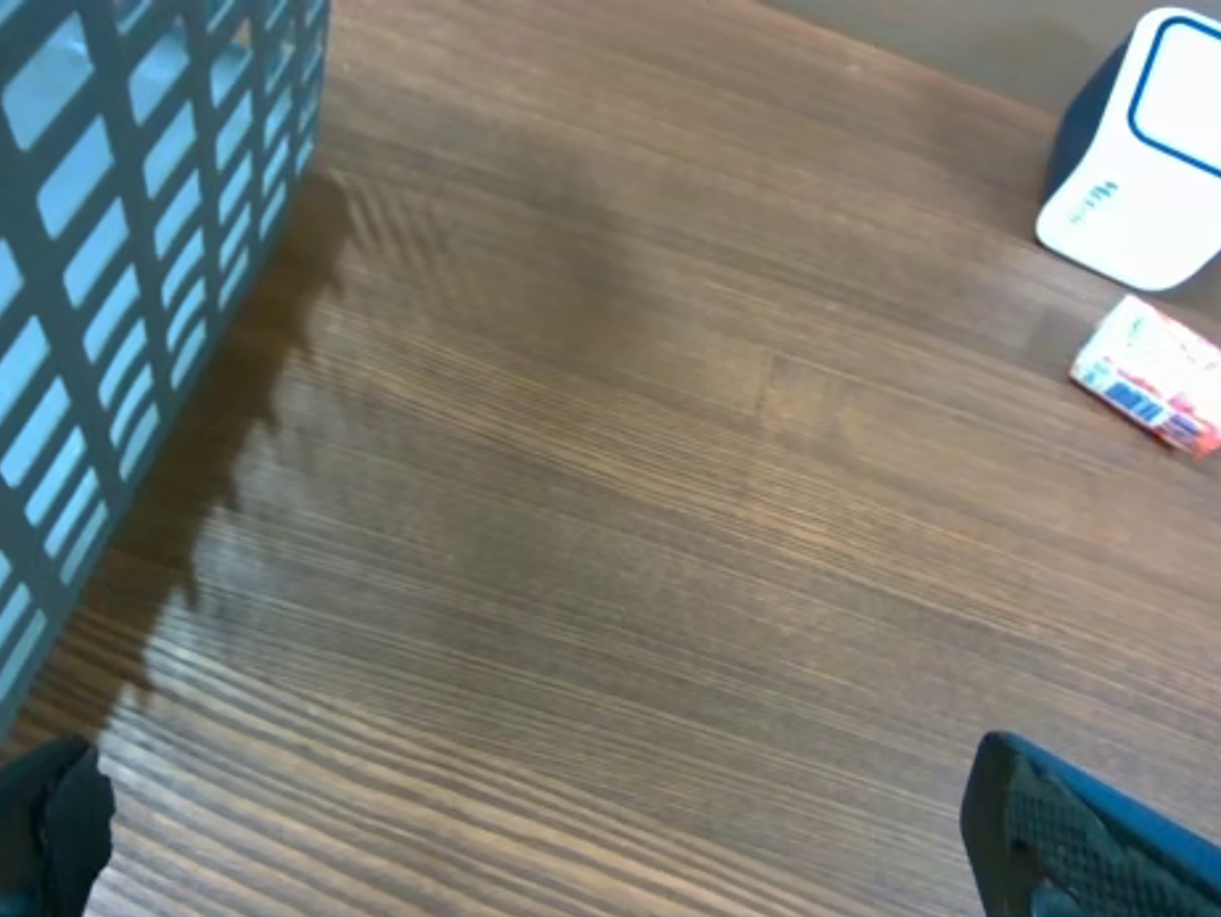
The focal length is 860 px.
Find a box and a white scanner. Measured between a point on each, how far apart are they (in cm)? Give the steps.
Box: pixel (1150, 366), depth ~ 41.8 cm
White scanner: pixel (1174, 117), depth ~ 44.8 cm
Difference in the image plane ~ 14.0 cm
Depth difference = 44.8 - 41.8 = 3.0 cm
Total distance = sqrt(difference in the image plane**2 + depth difference**2) = sqrt(14.0**2 + 3.0**2) = 14.3 cm
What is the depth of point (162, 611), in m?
0.298
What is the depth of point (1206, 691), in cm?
36.6
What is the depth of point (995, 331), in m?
0.446
